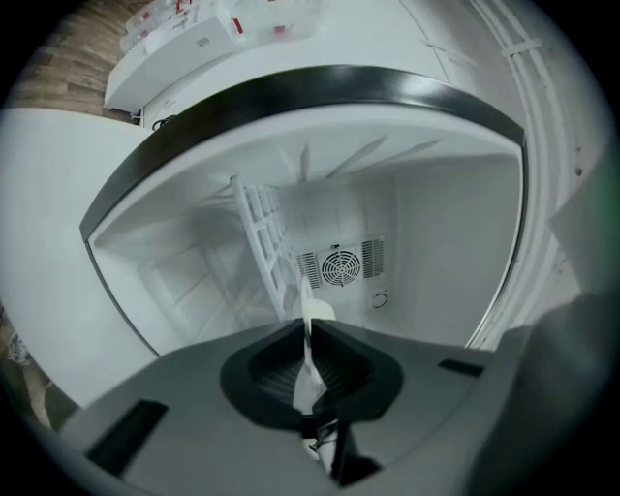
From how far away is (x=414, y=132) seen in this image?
0.05 metres

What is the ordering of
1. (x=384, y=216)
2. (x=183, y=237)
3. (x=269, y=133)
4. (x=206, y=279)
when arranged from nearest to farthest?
(x=269, y=133) → (x=183, y=237) → (x=206, y=279) → (x=384, y=216)

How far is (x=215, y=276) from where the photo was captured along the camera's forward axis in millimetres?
258

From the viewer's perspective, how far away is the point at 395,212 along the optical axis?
26.1 centimetres

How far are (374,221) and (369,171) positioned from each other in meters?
0.10

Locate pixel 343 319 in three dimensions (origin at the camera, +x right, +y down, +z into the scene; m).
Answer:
(0.090, 0.188, 0.356)

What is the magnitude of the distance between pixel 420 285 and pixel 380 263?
9.5cm

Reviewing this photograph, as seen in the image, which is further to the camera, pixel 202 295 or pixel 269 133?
pixel 202 295

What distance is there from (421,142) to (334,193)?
0.614 feet

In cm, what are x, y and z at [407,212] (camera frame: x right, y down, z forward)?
(17.7, -6.3, 23.1)

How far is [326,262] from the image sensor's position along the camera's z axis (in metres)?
0.29

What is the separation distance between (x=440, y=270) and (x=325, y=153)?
9.25 inches

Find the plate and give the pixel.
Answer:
(320, 309)

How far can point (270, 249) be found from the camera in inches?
5.30

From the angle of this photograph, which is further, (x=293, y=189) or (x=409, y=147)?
(x=293, y=189)

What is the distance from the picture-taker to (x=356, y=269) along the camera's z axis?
0.30 metres

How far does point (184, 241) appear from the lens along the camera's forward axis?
195 mm

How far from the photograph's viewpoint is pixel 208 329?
0.20 metres
